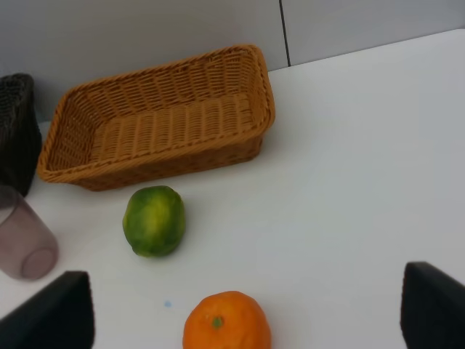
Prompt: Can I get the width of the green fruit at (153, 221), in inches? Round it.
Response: 2 in

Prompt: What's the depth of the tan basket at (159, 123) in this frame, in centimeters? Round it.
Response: 57 cm

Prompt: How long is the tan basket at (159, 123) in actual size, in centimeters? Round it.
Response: 26 cm

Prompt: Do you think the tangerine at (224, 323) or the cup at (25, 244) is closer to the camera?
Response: The tangerine

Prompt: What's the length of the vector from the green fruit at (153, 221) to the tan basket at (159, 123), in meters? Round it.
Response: 0.20 m

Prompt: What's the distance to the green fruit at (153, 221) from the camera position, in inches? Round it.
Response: 16 in

